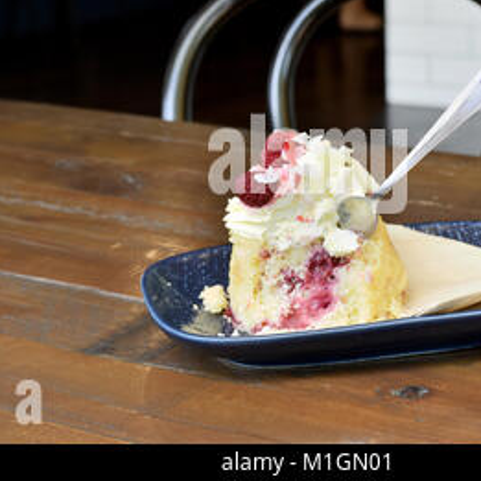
For my lab report, what is the width of the whipped cream at pixel [303, 198]? Roughly is fine.
8 centimetres.
how wide would u say the berry cake at pixel [306, 244] is
Roughly is fine.
8 centimetres.
